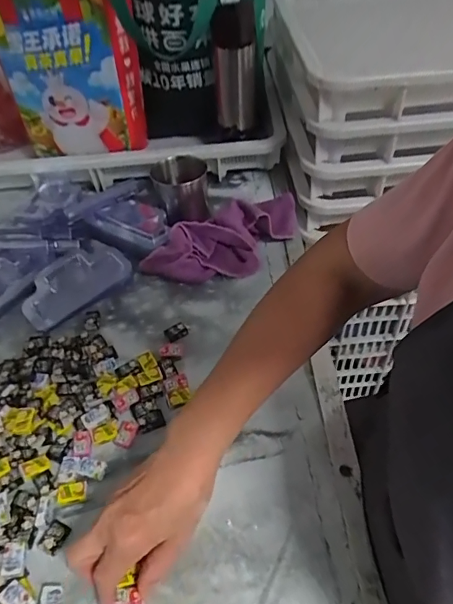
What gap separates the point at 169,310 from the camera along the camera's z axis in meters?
0.585

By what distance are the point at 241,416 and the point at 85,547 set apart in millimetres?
155

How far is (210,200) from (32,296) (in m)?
0.301

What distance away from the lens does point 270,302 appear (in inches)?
15.88

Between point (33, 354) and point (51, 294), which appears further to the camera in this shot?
point (51, 294)

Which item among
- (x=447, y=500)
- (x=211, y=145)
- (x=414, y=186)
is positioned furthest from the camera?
(x=211, y=145)

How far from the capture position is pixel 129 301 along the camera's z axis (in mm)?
602

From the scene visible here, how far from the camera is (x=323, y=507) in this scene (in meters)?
0.416

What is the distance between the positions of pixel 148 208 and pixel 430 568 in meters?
0.571

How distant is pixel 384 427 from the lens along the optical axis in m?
0.454

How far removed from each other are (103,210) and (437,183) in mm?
500

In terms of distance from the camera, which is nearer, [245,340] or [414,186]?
[414,186]

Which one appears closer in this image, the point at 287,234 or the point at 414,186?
the point at 414,186

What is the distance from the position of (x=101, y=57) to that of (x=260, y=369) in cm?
49.7

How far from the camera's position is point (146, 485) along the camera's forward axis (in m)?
0.350

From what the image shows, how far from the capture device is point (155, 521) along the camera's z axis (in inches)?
13.16

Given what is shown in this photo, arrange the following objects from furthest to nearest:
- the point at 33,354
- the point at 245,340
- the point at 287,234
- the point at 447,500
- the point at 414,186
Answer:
the point at 287,234, the point at 33,354, the point at 245,340, the point at 414,186, the point at 447,500

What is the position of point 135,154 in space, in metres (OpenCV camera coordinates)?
(-0.146, -0.236, 0.728)

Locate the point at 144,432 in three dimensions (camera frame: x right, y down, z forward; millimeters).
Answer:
(-84, 133, 466)

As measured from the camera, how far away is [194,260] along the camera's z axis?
62.0 centimetres

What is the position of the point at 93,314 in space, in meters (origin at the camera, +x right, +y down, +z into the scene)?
(-0.169, 0.016, 0.577)

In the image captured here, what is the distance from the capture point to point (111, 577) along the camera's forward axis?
334 millimetres

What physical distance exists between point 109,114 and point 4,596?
2.074ft
